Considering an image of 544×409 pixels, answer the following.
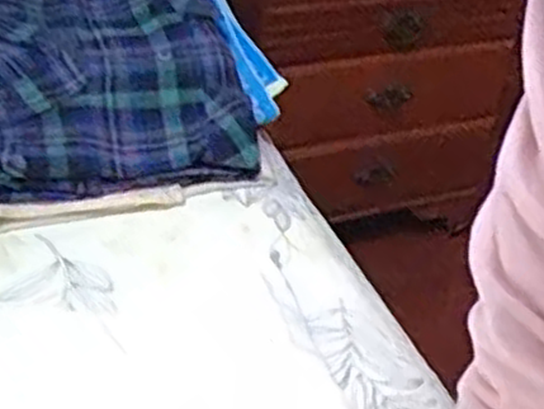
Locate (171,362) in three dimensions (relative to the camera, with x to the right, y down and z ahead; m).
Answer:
(-0.070, 0.110, 0.606)

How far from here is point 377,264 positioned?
5.411 feet

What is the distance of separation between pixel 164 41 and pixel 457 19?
67.6 cm

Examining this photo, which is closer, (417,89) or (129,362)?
(129,362)

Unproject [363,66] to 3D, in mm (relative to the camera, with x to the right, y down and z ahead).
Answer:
(146, -220, 1381)

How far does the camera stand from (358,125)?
1452 mm

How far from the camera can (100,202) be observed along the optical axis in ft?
2.428

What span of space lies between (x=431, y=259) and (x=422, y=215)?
0.312ft

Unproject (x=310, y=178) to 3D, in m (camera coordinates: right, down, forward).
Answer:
(0.064, -0.043, 1.446)

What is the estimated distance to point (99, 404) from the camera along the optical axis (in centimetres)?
57.5

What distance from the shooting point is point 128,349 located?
0.614m

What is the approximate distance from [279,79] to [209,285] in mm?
318

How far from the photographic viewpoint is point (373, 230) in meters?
1.611

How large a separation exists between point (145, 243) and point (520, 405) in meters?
0.445

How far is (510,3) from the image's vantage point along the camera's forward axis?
55.73 inches

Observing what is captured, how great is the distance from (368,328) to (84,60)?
370 millimetres

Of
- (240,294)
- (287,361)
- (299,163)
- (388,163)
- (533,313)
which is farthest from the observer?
(388,163)

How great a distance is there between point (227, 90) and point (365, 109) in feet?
2.202

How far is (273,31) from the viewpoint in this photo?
123.2 cm

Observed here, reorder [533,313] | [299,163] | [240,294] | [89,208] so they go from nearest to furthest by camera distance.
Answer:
1. [533,313]
2. [240,294]
3. [89,208]
4. [299,163]

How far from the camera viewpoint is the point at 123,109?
0.781 metres

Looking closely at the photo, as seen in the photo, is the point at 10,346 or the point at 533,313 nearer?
the point at 533,313
